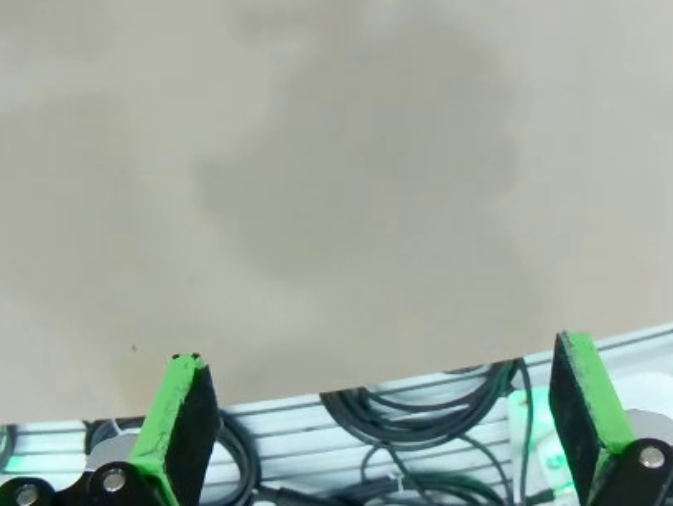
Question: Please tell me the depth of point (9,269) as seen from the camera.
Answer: Maybe 324 mm.

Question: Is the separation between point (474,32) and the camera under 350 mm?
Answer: Yep.

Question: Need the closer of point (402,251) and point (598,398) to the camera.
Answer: Pretty sure it's point (598,398).

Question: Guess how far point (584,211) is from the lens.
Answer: 300 mm from the camera.

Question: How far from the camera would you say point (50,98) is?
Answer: It's 280 mm away.

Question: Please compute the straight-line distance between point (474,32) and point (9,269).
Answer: It's about 294 mm.

